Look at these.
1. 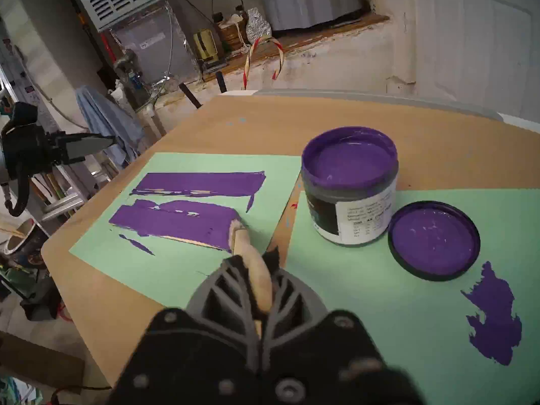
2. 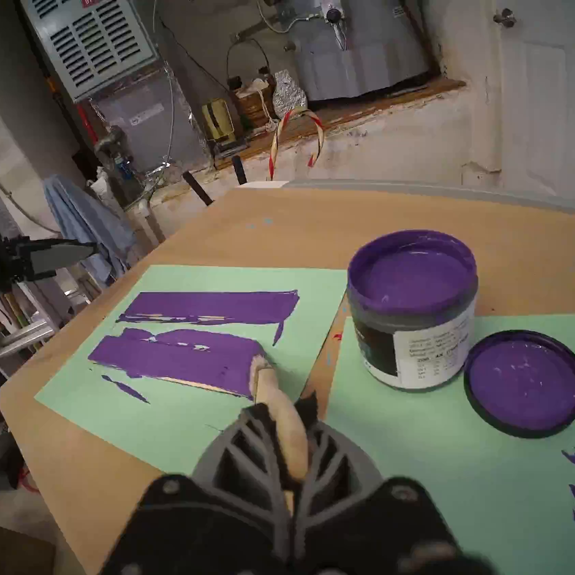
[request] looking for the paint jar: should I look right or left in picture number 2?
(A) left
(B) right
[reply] (B) right
